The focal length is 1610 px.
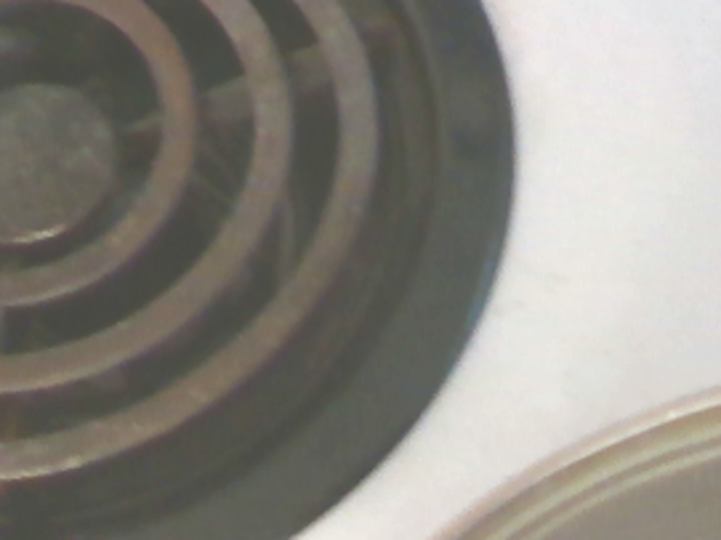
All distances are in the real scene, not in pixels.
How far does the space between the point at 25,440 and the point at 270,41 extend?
0.09 m

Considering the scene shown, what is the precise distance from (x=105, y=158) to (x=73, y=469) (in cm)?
6.5

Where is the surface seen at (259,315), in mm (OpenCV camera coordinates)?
(-19, 8, 300)

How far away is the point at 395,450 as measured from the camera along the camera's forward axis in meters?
0.29

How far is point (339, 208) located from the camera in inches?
12.07

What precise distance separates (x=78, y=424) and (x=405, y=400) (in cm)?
6.0

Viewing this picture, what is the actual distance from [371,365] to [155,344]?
0.04m

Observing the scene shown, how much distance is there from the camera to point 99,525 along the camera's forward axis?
0.29 meters

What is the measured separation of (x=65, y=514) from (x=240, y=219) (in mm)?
64

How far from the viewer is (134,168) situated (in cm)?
32.3

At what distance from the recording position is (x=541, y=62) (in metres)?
0.32

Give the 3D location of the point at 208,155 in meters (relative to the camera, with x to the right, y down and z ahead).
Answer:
(-0.029, -0.022, 0.321)

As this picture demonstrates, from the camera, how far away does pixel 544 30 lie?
1.073 ft

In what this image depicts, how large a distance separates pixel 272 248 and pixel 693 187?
81 millimetres

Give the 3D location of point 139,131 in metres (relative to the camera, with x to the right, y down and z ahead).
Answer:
(-0.043, -0.027, 0.326)

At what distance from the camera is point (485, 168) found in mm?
313

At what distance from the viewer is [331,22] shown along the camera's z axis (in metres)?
0.33

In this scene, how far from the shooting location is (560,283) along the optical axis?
30.4 cm
